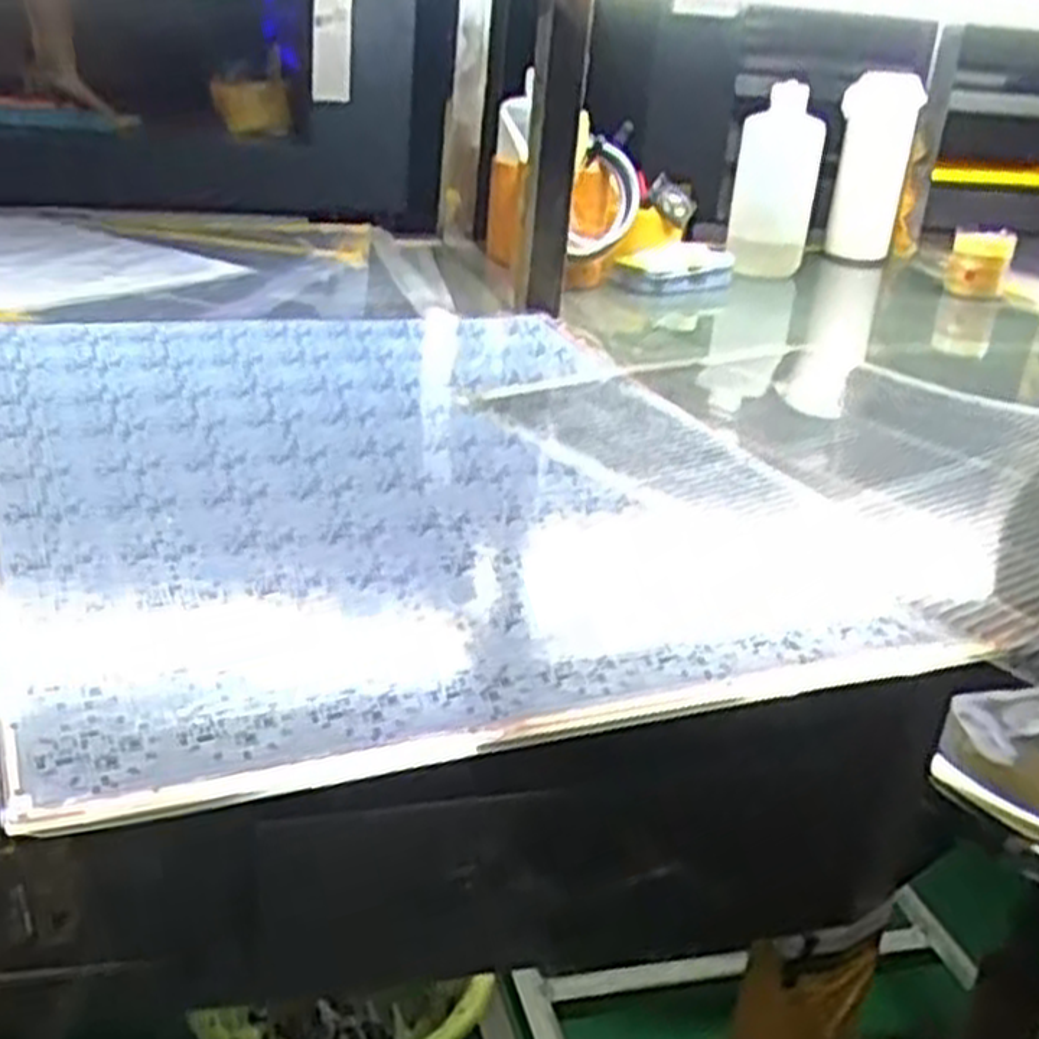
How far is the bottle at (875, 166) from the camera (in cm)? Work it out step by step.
Endpoints: (892, 70), (844, 260)
Actual span: about 19.7 cm
Span in the image = sqrt((892 - 844)^2 + (260 - 70)^2) = 196 px
Focal length: about 1150 px
Depth = focal length * actual span / span in the image = 1150 * 19.7 / 196 = 115.6 cm
